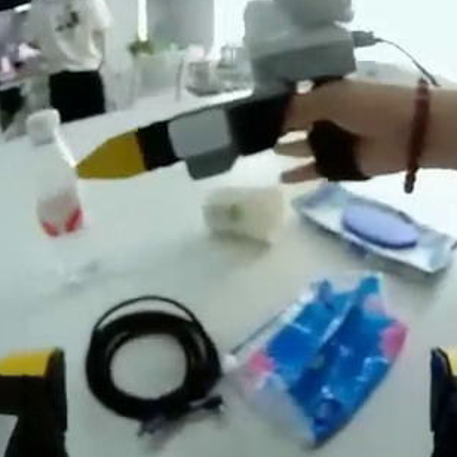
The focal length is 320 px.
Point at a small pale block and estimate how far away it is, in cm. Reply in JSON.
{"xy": [245, 211], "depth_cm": 32.6}
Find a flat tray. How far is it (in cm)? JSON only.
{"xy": [374, 227], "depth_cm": 37.0}
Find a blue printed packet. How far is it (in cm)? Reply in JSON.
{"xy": [330, 353], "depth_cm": 21.0}
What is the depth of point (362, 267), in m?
0.324
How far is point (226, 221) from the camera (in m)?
0.350
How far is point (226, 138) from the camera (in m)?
0.175
